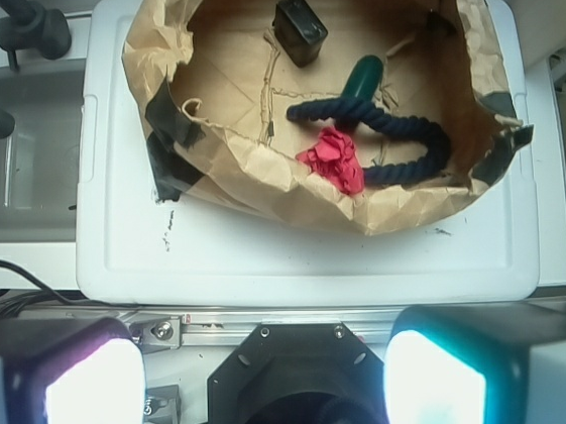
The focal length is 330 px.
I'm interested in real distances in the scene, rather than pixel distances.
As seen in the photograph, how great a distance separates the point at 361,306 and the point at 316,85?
0.677ft

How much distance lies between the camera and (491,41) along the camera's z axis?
0.685ft

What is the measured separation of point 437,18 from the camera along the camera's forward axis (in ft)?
0.98

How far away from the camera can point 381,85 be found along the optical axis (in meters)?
0.31

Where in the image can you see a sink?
[16, 165]

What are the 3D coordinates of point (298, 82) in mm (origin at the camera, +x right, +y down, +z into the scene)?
(14, -120, 311)

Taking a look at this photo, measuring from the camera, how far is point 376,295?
30.1 centimetres

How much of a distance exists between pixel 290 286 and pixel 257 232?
5.6cm

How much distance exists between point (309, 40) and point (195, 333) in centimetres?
27.6

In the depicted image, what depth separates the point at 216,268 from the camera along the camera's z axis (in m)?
0.29

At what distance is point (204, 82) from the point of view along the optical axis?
0.995 feet

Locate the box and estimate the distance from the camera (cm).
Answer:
(302, 30), 27.9 cm

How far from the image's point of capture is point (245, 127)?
0.30m

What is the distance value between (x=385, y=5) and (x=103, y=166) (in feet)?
1.02

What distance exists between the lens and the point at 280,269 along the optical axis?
0.30m

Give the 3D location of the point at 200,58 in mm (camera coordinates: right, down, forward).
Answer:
(-77, -144, 305)
